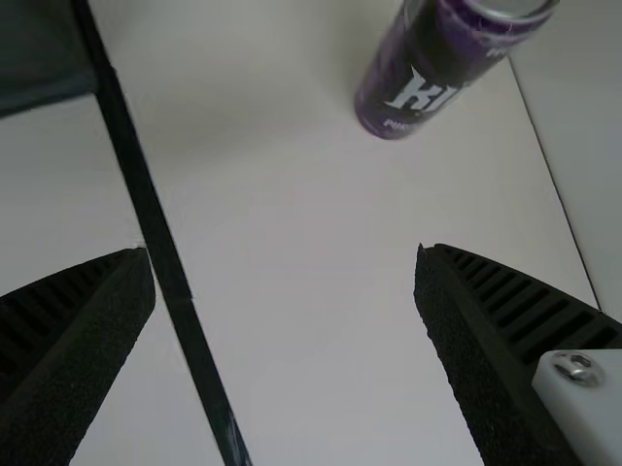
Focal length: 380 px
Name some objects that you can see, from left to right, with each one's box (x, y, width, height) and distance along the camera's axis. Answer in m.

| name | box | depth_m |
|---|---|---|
| dark gray object | [0, 0, 97, 117] | 0.241 |
| purple drink can | [355, 0, 204, 140] | 0.181 |

